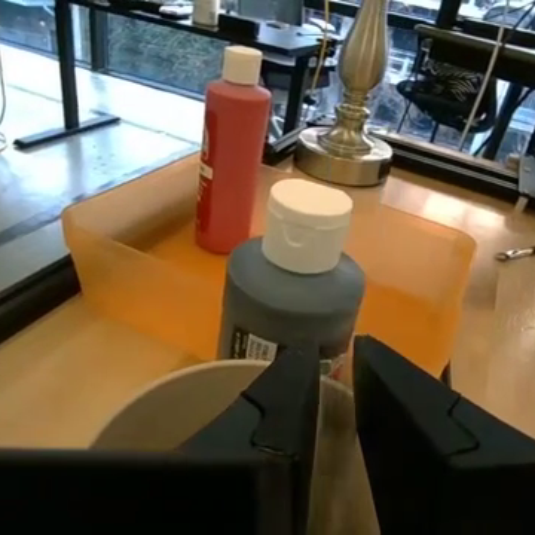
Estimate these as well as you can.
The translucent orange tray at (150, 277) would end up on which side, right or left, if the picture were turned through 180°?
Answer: Right
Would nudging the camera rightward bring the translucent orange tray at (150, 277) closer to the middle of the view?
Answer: No
